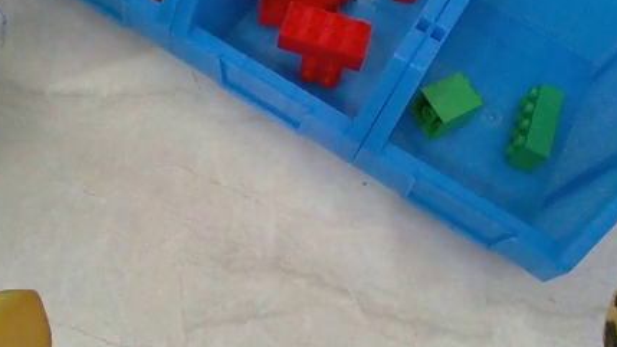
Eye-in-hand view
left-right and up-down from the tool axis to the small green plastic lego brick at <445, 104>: Right 9 cm; down 11 cm.
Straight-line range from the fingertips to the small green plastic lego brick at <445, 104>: 34 cm.
